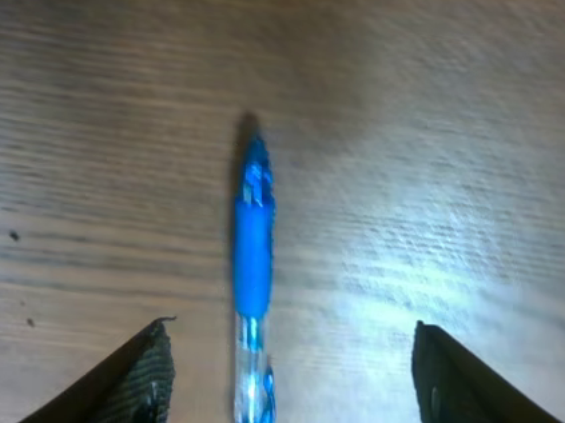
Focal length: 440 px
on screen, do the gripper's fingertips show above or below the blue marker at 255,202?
below
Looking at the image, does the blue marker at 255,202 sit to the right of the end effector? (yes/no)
no
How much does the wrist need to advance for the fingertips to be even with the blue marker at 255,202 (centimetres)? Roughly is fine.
4cm
